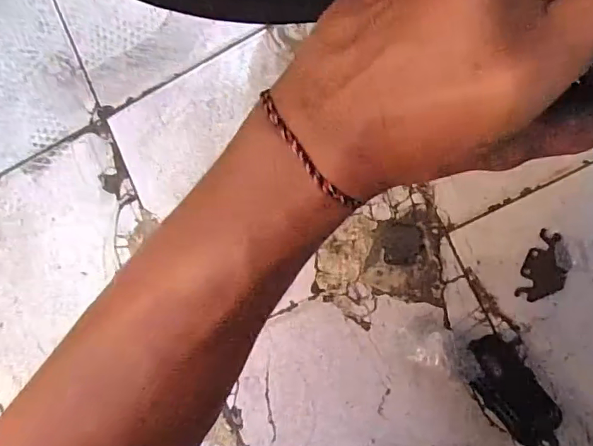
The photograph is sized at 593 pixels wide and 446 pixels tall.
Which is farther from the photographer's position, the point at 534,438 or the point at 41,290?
the point at 41,290

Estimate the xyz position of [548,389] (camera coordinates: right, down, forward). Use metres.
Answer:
(0.258, 0.169, 0.469)

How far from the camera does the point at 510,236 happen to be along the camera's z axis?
491 millimetres

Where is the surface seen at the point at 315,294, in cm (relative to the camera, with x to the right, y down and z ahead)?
(2.4, 8.0, 54.3)

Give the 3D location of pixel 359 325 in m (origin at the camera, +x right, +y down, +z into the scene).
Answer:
(0.072, 0.111, 0.527)

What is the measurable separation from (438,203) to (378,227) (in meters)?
0.07

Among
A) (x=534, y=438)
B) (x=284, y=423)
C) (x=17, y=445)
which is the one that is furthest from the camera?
(x=284, y=423)

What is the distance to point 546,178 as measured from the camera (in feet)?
1.61

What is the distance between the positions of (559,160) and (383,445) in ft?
1.15

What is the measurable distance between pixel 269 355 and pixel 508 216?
0.30m

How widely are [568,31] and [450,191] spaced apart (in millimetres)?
391

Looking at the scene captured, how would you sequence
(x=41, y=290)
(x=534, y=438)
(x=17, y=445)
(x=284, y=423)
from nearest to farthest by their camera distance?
1. (x=17, y=445)
2. (x=534, y=438)
3. (x=284, y=423)
4. (x=41, y=290)

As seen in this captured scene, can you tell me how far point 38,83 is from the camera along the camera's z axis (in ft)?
2.15

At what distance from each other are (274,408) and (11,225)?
38.8 centimetres

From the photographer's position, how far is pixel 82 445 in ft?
0.72

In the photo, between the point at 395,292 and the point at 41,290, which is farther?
the point at 41,290

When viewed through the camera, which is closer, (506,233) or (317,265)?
(506,233)

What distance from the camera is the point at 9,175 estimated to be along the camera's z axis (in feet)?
2.15

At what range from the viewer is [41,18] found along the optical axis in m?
0.66

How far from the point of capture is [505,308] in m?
0.49

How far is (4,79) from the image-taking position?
0.67 metres

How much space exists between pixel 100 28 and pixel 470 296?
1.760ft

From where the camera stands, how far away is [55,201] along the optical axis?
2.088ft
